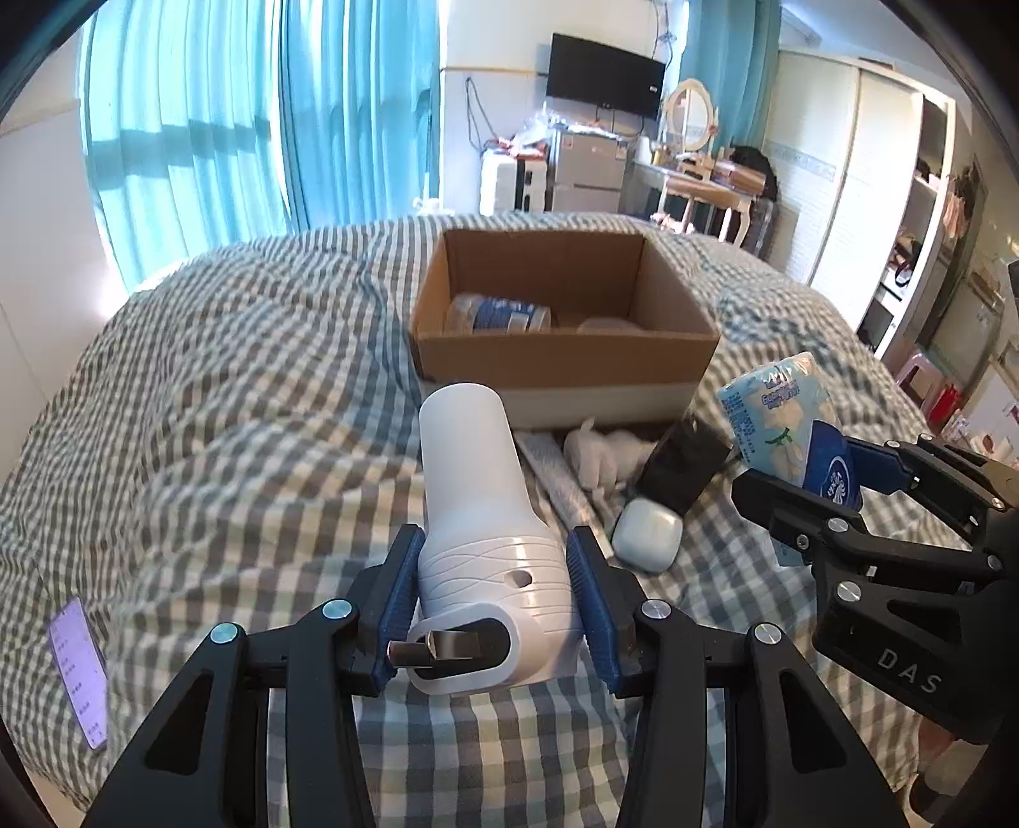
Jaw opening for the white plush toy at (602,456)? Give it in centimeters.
I'd say 5.6 cm.

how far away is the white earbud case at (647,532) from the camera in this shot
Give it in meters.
Estimated at 0.252 m.

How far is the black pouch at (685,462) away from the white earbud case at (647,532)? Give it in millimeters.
Straight line: 60 mm.

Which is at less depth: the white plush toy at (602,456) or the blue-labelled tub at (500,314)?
the white plush toy

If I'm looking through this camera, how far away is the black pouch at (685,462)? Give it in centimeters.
Around 26.4 cm.

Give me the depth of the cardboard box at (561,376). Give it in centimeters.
The cardboard box at (561,376) sits about 26.3 cm away.

